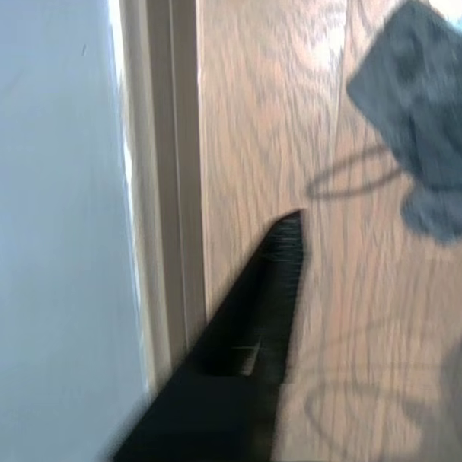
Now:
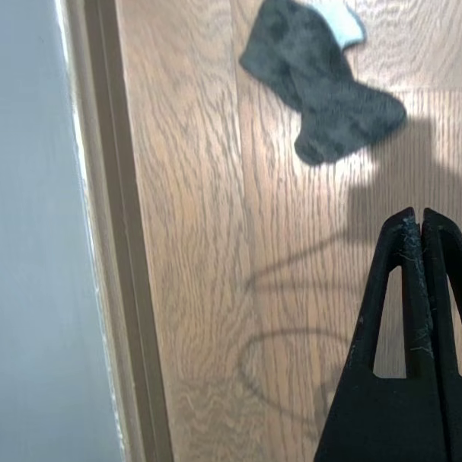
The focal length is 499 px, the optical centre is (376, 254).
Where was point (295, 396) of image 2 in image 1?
[348, 460]
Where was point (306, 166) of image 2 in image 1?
[409, 233]
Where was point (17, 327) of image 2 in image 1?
[31, 427]
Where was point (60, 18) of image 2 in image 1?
[111, 15]
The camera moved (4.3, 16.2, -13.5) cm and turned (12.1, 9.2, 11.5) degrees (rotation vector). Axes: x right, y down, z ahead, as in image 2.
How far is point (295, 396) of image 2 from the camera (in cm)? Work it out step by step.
In image 1: (348, 460)
Lens distortion: small
Without the rotation = (348, 460) rotated by (-12.1, -9.2, -11.5) degrees = (318, 612)
Disparity in y = 612 - 396 = 216 px
Pixels from centre = 612 - 254 = 358 px
Depth = (focal length × move down - pixels from centre × move ahead) / disparity = (499 × 16.2 - 358 × (-13.5)) / 216 = (8083.8 - (-4833)) / 216 = 12916.8 / 216 = 59.8 cm
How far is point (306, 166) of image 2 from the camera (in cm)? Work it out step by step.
In image 1: (409, 233)
Lens distortion: small
Without the rotation = (409, 233) rotated by (-12.1, -9.2, -11.5) degrees = (335, 341)
Disparity in y = 341 - 166 = 175 px
Pixels from centre = 341 - 254 = 87 px
Depth = (focal length × move down - pixels from centre × move ahead) / disparity = (499 × 16.2 - 87 × (-13.5)) / 175 = (8083.8 - (-1174.5)) / 175 = 9258.3 / 175 = 52.9 cm
